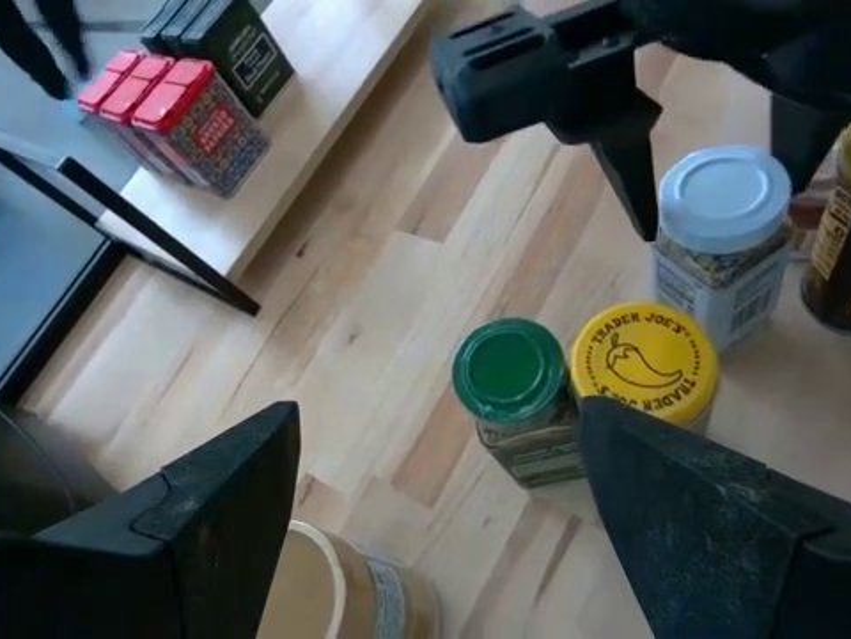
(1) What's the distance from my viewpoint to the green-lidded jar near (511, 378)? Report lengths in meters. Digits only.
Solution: 0.222
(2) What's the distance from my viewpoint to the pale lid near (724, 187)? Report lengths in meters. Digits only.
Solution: 0.221
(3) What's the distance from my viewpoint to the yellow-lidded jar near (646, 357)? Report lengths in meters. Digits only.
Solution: 0.202
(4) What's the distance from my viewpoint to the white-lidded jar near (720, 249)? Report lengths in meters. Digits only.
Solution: 0.220
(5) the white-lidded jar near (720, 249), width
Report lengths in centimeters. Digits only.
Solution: 5.3
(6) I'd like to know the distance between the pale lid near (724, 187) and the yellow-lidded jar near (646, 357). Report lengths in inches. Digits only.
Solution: 3.1
